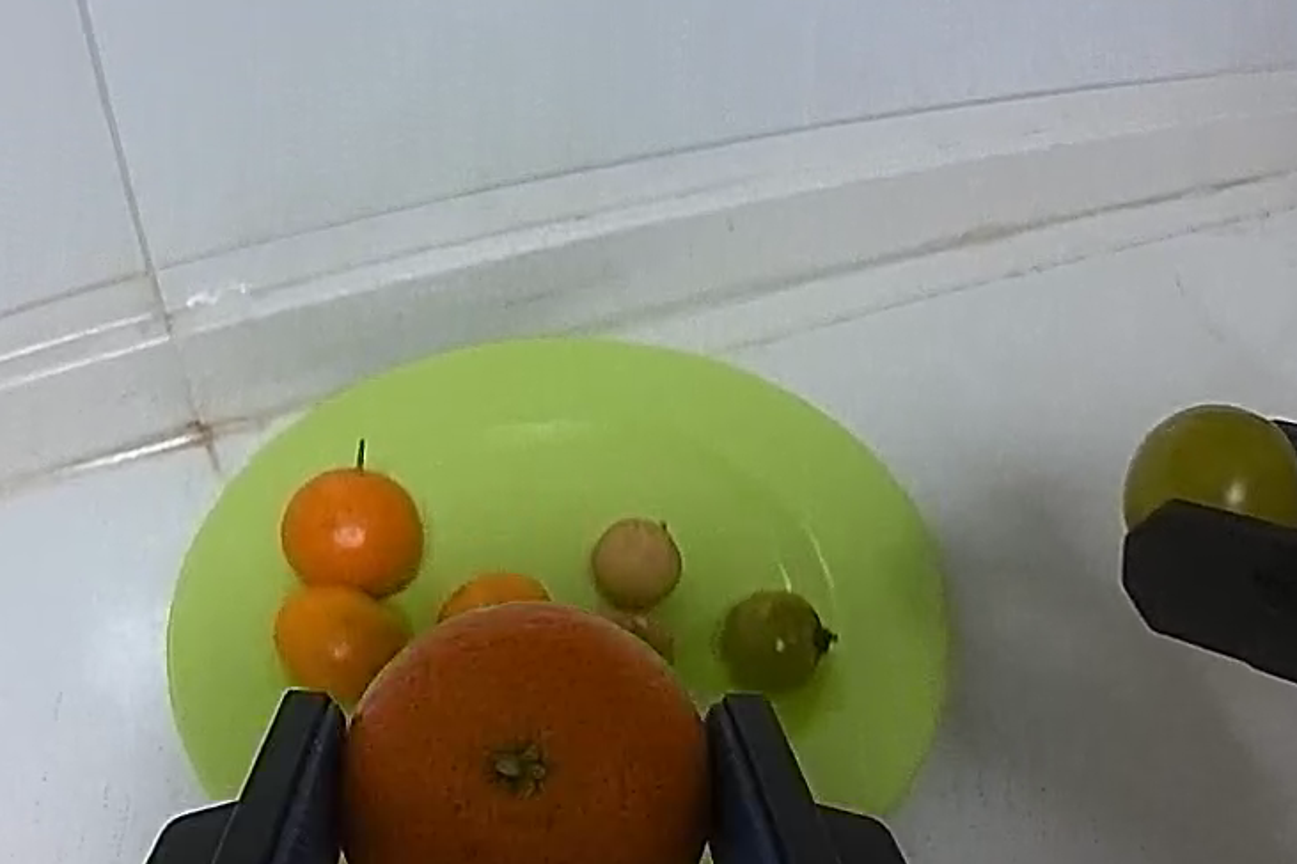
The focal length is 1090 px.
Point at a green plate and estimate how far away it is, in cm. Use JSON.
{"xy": [511, 444], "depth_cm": 35.5}
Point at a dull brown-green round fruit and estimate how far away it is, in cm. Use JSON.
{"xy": [778, 636], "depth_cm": 27.2}
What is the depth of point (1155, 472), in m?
0.136
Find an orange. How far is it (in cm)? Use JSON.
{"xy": [520, 788], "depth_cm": 9.6}
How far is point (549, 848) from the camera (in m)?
0.094
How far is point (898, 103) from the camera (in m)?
0.412
